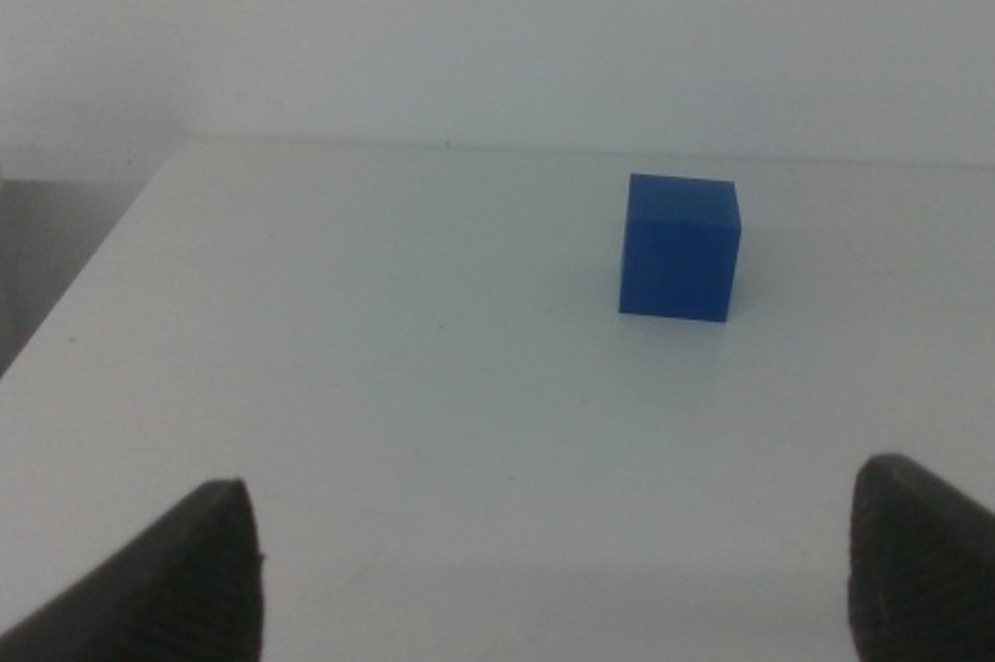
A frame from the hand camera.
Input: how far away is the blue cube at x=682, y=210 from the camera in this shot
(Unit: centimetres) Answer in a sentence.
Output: The blue cube at x=682, y=210 is at a depth of 44.9 centimeters.
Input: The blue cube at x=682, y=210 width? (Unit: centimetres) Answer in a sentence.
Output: The real-world width of the blue cube at x=682, y=210 is close to 4.9 centimeters.
